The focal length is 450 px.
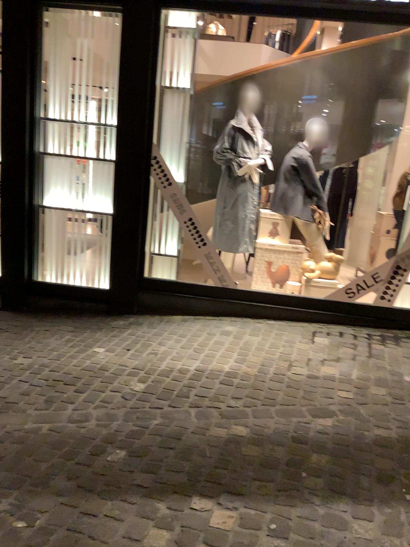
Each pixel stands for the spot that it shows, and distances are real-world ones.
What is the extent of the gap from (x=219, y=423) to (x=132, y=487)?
0.65 meters

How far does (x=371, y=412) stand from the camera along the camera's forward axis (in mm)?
2549

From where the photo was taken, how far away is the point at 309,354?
10.9ft

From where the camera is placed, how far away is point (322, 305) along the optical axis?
403 cm

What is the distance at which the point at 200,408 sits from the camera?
2592 millimetres

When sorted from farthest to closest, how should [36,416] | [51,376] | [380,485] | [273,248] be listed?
[273,248] → [51,376] → [36,416] → [380,485]

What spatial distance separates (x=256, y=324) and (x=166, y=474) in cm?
200

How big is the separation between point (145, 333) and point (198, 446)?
5.01 ft

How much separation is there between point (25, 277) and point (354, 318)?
302 centimetres

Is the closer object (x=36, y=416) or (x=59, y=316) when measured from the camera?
(x=36, y=416)

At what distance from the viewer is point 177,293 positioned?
416 centimetres

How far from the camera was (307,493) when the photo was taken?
188 centimetres

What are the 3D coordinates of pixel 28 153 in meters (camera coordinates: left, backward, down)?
(1.58, -4.06, -1.01)

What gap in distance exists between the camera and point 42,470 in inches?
79.8

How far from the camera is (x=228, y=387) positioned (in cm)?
285

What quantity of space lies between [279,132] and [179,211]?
56.1 inches

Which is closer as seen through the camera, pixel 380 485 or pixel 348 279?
pixel 380 485

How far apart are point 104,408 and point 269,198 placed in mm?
2652

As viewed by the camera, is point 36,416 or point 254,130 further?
point 254,130

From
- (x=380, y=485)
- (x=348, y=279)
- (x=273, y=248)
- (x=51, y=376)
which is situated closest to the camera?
(x=380, y=485)

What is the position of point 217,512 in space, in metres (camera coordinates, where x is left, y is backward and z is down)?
(-0.05, -1.77, 0.95)

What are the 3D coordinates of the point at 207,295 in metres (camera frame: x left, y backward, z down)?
(-0.03, -4.16, 0.25)

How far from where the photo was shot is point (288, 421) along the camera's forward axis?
246 centimetres
